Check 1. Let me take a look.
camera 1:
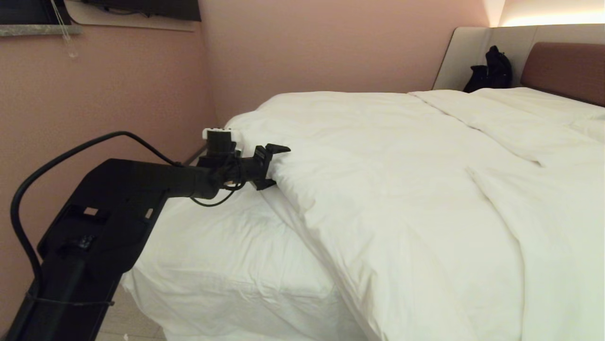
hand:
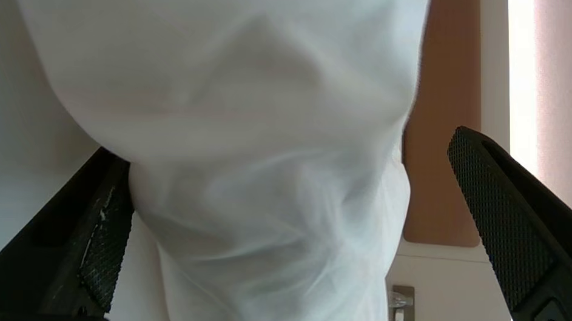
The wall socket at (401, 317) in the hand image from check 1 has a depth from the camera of 4 feet.
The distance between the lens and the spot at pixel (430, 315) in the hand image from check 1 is 4 feet.
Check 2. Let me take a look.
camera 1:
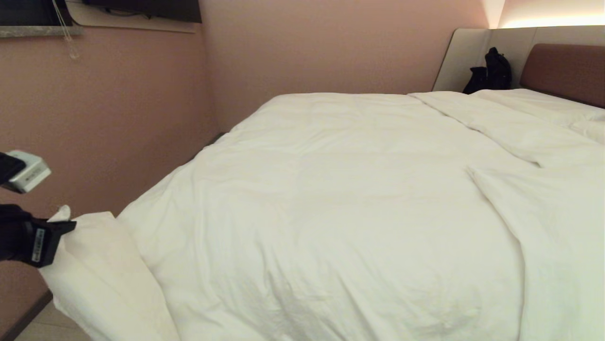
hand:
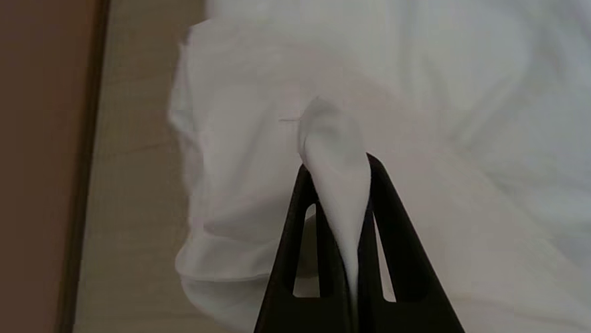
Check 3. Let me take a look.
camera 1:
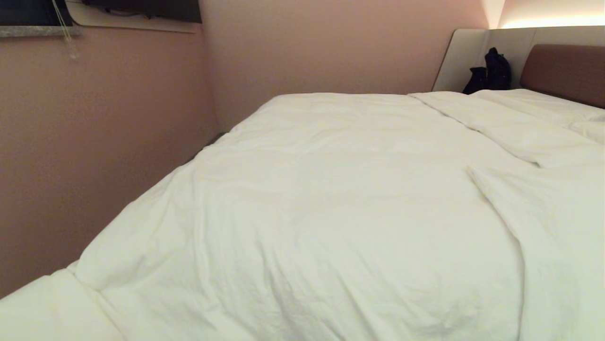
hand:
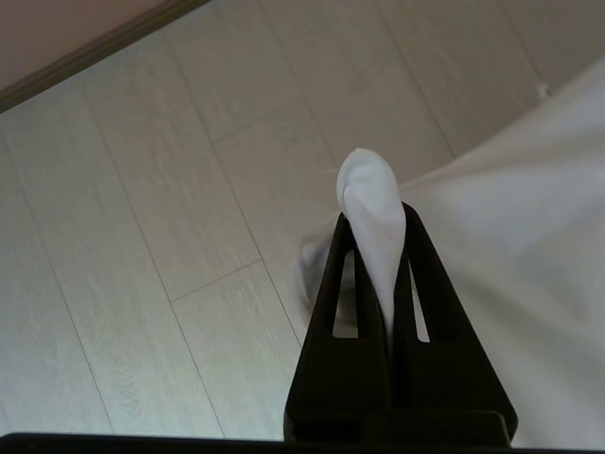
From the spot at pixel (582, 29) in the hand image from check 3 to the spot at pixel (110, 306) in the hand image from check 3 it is 3 feet.
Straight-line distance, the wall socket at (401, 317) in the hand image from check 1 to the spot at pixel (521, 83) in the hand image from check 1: 3 feet.
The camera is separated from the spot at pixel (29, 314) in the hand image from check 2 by 3 feet.
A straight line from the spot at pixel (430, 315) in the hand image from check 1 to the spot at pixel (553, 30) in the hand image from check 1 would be 3 feet long.
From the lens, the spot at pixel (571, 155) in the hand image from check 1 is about 4 feet away.
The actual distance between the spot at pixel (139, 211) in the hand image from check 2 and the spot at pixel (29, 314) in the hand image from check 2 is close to 1 foot.
